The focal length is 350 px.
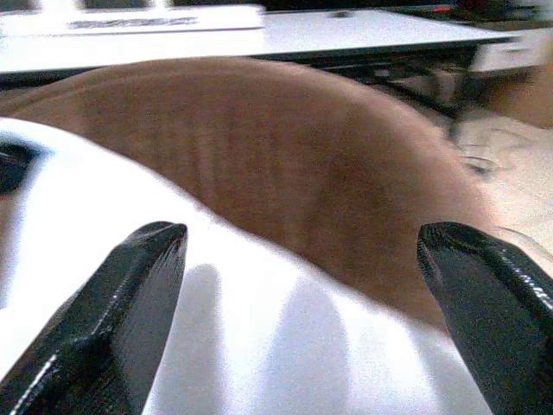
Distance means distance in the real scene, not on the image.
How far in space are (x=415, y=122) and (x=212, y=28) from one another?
72.8cm

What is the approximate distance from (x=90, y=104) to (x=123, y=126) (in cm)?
6.5

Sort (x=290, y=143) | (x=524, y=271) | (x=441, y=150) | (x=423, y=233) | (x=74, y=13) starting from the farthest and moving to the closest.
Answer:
(x=74, y=13)
(x=290, y=143)
(x=441, y=150)
(x=423, y=233)
(x=524, y=271)

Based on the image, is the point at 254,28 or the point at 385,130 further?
the point at 254,28

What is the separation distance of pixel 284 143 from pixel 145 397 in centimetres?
50.8

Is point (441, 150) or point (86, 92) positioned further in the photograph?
point (86, 92)

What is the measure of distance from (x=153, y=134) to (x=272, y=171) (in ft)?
0.682

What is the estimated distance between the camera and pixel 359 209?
492 mm

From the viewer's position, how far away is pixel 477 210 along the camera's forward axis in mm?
412

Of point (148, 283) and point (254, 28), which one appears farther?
point (254, 28)

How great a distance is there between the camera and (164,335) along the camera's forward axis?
0.274ft

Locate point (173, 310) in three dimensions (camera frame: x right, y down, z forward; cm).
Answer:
(-2.7, 2.7, 9.1)

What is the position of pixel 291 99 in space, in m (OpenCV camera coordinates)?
(0.025, -0.168, 0.562)

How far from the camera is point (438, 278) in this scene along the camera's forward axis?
9.4 cm

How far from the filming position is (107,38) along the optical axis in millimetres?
922

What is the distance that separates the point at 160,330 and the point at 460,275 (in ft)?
0.232

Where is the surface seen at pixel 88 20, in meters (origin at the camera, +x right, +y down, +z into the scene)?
(-0.514, -0.506, 0.964)

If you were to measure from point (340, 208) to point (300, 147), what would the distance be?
0.116 meters

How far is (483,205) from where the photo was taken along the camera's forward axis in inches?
16.50

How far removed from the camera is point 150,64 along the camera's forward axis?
62.0 cm

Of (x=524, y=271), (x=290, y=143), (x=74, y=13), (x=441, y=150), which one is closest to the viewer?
(x=524, y=271)

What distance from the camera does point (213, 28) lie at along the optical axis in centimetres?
99.4

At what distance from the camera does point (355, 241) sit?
19.56 inches
